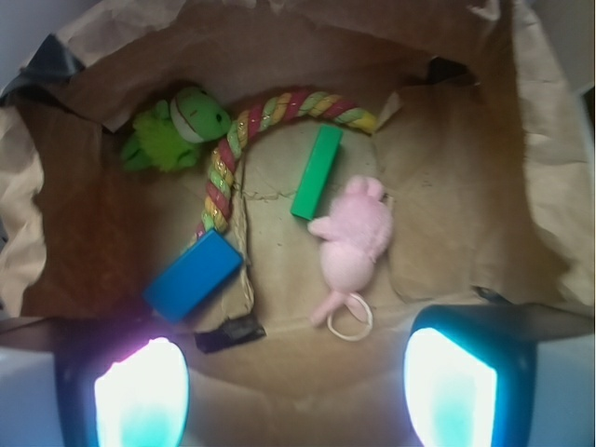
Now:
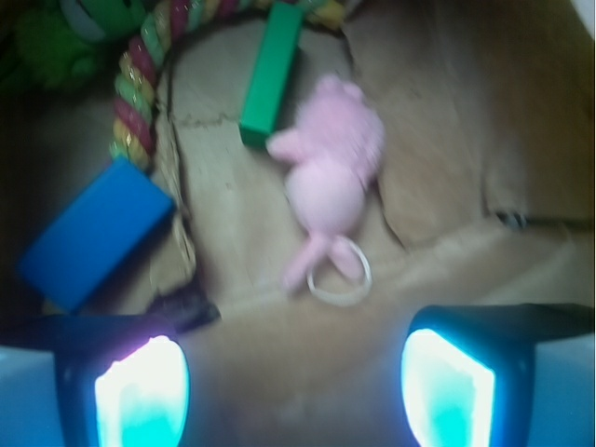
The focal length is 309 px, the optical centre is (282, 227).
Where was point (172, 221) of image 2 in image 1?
[240, 271]
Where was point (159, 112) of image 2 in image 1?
[235, 190]
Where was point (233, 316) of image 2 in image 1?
[274, 336]
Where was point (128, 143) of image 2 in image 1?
[214, 214]
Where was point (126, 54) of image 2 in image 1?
[216, 151]
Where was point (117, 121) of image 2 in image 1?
[208, 199]
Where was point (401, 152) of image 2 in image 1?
[410, 230]
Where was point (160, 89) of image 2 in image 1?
[237, 174]
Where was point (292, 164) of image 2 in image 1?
[324, 239]
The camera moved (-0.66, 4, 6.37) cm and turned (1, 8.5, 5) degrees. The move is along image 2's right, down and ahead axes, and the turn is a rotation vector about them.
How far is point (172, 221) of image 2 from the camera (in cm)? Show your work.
Match in image 1: (240, 271)
Lens distortion: small
Without the rotation = (240, 271) rotated by (-1, -8.5, -5) degrees = (196, 284)
Parallax in y = 284 - 221 = 63 px
Pixels from centre = 284 - 227 = 57 px
Depth = (focal length * move down - pixels from centre * move ahead) / parallax = (309 * 4 - 57 * 6.37) / 63 = (1236 - 363.09) / 63 = 872.91 / 63 = 13.9 cm
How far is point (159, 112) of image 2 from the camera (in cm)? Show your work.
Match in image 1: (235, 190)
Lens distortion: small
Without the rotation = (235, 190) rotated by (-1, -8.5, -5) degrees = (184, 201)
Parallax in y = 201 - 112 = 89 px
Pixels from centre = 201 - 227 = -26 px
Depth = (focal length * move down - pixels from centre * move ahead) / parallax = (309 * 4 - (-26) * 6.37) / 89 = (1236 - (-165.62)) / 89 = 1401.62 / 89 = 15.7 cm
